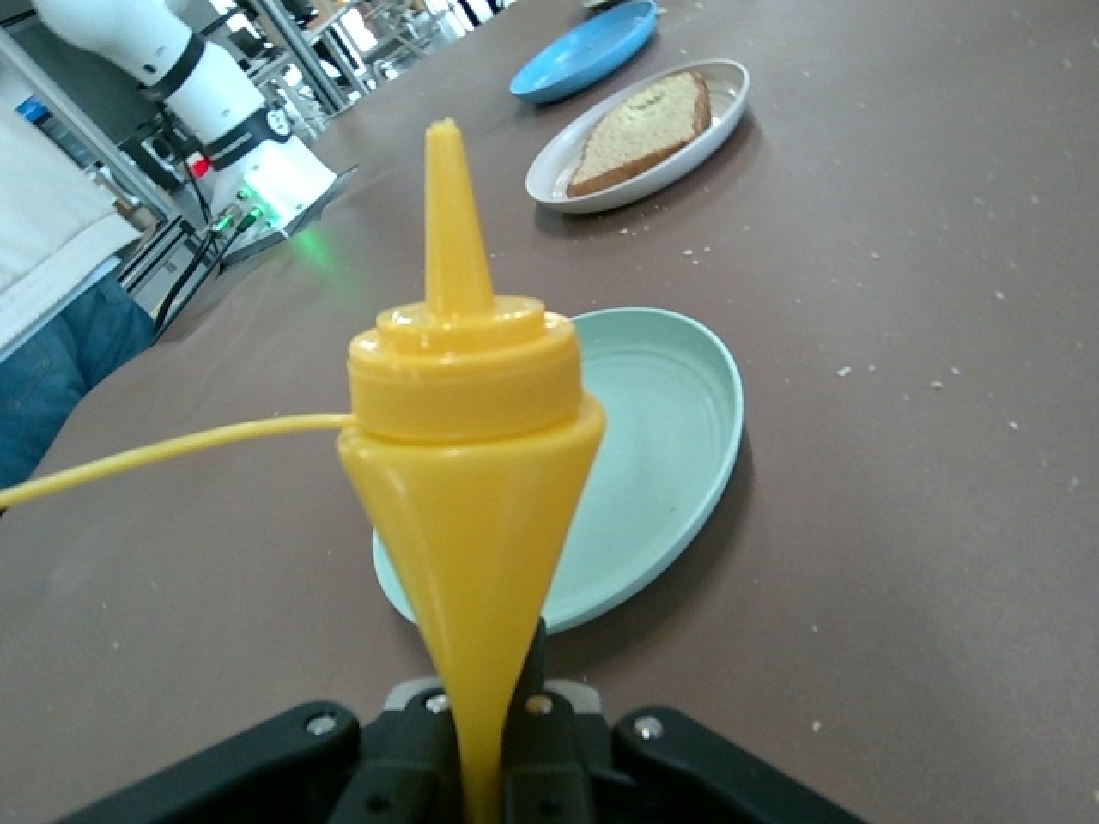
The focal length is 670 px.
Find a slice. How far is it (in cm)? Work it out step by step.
Position in the image: (665, 115)
Endpoints: (575, 171), (706, 92)
Apparent size = √((706 − 575)² + (171 − 92)²) = 153 px
True size ≈ 12.0 cm
Distance = focal length × true size ÷ apparent size = 670 × 12.0 ÷ 153 = 52.5 cm
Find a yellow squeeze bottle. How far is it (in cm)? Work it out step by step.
Position in the image: (467, 454)
Endpoints: (366, 507), (604, 425)
Apparent size = √((604 − 366)² + (507 − 425)²) = 252 px
True size ≈ 4.0 cm
Distance = focal length × true size ÷ apparent size = 670 × 4.0 ÷ 252 = 10.6 cm
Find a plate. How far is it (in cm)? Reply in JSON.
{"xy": [661, 376], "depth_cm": 34.2}
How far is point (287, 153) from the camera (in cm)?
101.6
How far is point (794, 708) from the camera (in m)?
0.211
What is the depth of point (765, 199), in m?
0.424
